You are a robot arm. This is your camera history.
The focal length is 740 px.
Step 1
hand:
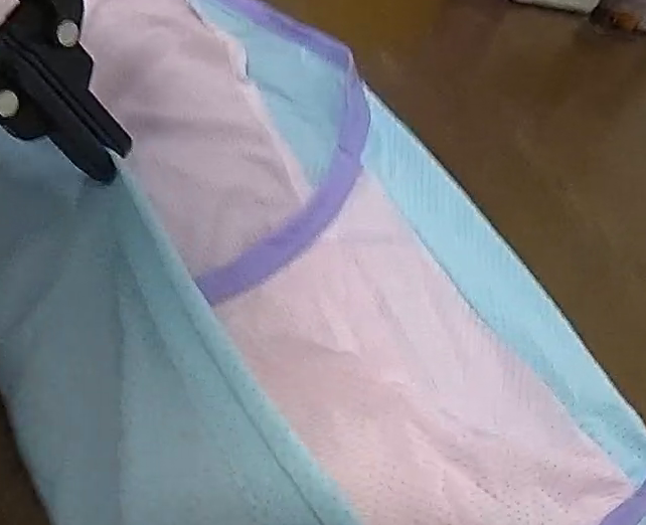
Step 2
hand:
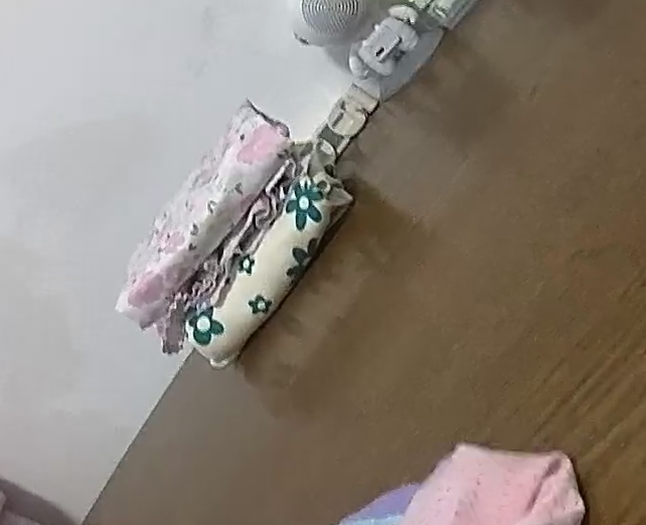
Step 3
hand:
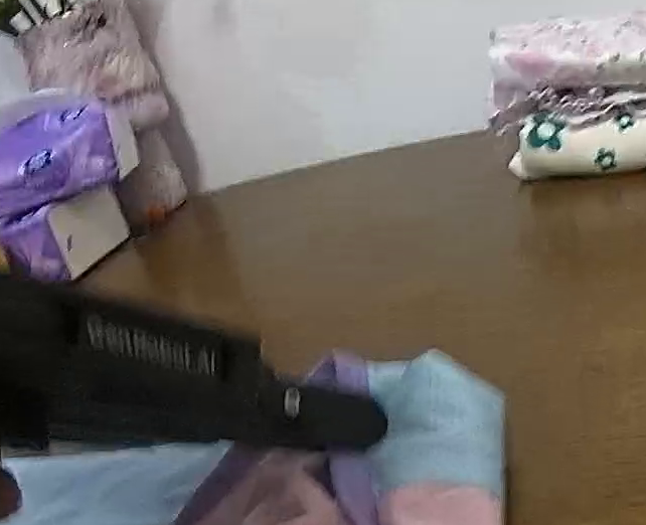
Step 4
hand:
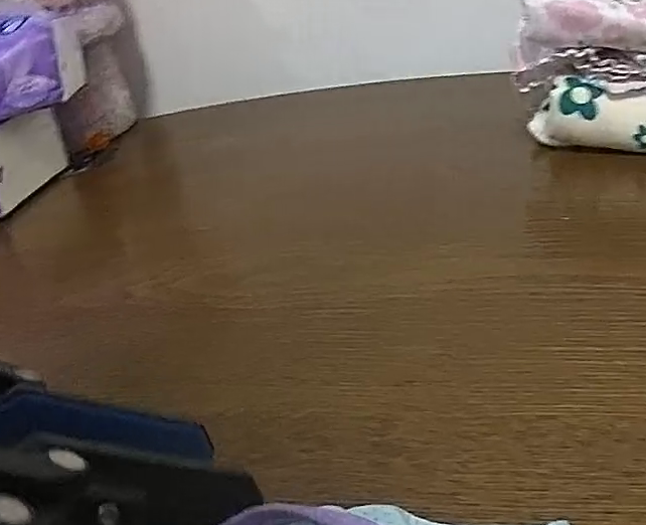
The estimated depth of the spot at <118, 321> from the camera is 35.5 centimeters.
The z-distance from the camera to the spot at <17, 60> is 51.3 centimeters.
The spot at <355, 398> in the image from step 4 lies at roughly 25.9 centimeters from the camera.
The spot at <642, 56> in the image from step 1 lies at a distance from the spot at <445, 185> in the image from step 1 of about 35.7 centimeters.
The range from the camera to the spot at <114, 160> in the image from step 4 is 61.4 centimeters.
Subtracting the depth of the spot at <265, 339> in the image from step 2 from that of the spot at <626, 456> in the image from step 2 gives -35.7 centimeters.
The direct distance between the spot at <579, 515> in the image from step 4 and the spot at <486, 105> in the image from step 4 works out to 39.9 centimeters.
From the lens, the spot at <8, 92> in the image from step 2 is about 69.6 centimeters away.
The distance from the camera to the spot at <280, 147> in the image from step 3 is 80.7 centimeters.
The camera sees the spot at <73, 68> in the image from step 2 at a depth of 69.4 centimeters.
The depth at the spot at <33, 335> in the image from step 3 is 14.4 centimeters.
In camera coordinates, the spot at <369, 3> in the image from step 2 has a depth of 62.5 centimeters.
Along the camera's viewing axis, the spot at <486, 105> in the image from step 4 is 53.9 centimeters out.
